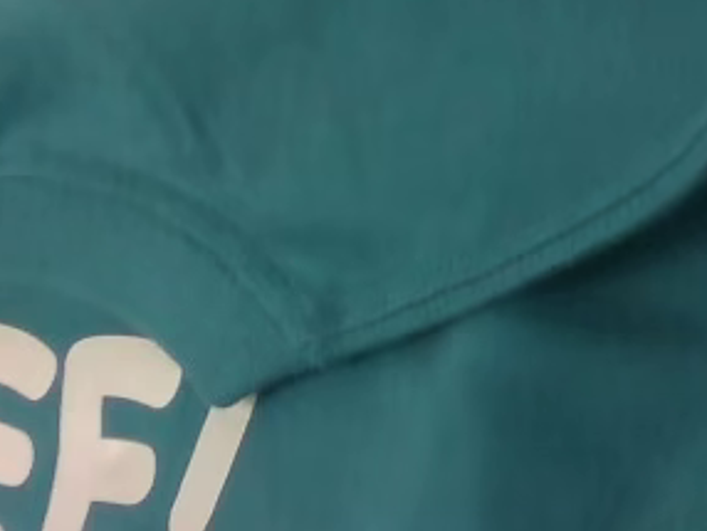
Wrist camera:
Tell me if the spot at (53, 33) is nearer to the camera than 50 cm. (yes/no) Yes.
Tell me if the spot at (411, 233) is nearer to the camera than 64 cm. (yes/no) Yes.
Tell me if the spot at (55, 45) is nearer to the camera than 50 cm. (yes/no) Yes.
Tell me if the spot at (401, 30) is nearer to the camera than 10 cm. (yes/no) No.
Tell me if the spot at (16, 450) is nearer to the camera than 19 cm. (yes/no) No.
